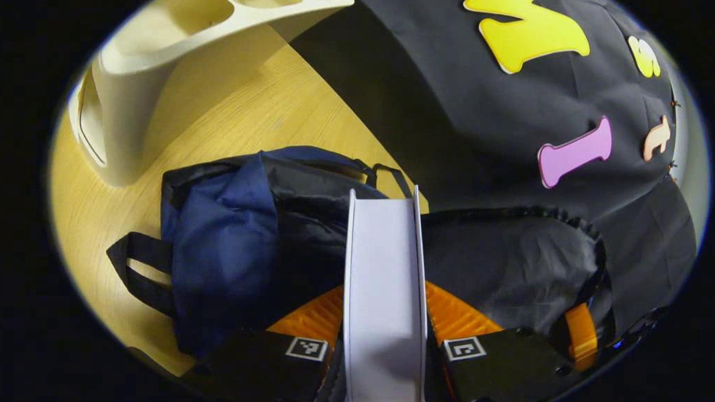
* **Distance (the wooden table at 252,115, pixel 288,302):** 23.8 cm.
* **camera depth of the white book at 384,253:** 12.3 cm.
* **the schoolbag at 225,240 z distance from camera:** 14.2 cm.
